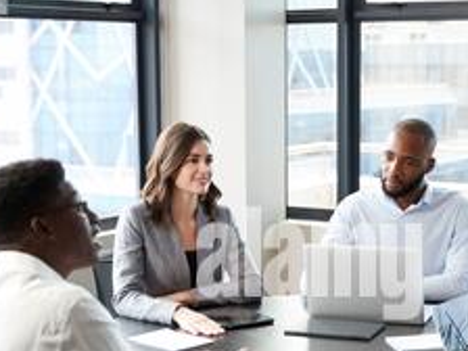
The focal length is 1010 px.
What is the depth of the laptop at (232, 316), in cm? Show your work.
Opposite edges: (200, 310), (273, 322)
Real span ≈ 22.2 cm
Span in the image = √((273 - 200)² + (322 - 310)²) = 74 px
Distance from the camera = focal length · real span / span in the image = 1010 · 22.2 / 74 = 303.0 cm
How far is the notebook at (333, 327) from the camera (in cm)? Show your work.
Opposite edges: (286, 327), (380, 333)
Real span ≈ 26.8 cm
Span in the image = √((380 - 286)² + (333 - 327)²) = 94 px
Distance from the camera = focal length · real span / span in the image = 1010 · 26.8 / 94 = 288.0 cm
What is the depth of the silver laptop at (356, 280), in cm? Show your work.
Opposite edges: (303, 285), (423, 287)
Real span ≈ 34.2 cm
Span in the image = √((423 - 303)² + (287 - 285)²) = 120 px
Distance from the camera = focal length · real span / span in the image = 1010 · 34.2 / 120 = 287.9 cm
